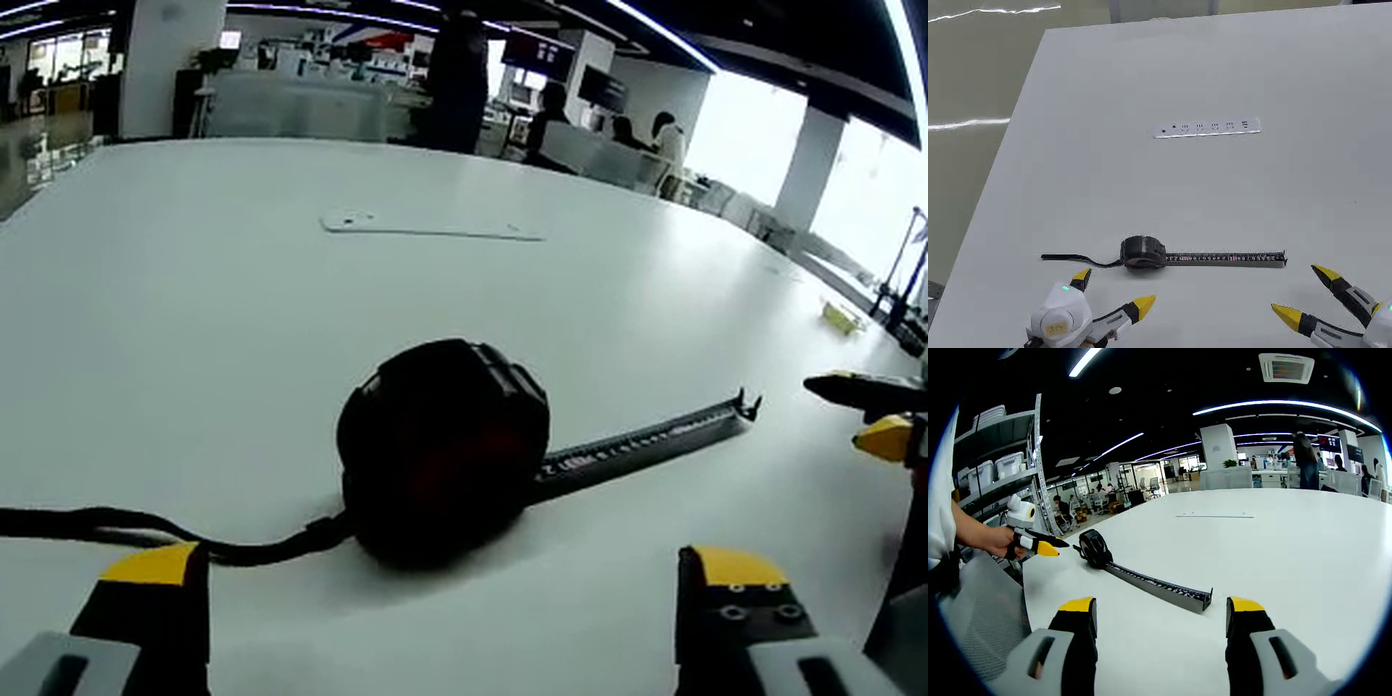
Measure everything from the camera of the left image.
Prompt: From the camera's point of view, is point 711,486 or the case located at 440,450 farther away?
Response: Point 711,486.

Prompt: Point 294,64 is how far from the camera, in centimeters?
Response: Around 402.2 centimeters.

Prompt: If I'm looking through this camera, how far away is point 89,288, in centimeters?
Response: Around 26.8 centimeters.

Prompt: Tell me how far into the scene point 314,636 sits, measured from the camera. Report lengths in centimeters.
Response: Around 13.6 centimeters.

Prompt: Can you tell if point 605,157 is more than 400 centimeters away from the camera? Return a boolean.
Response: False

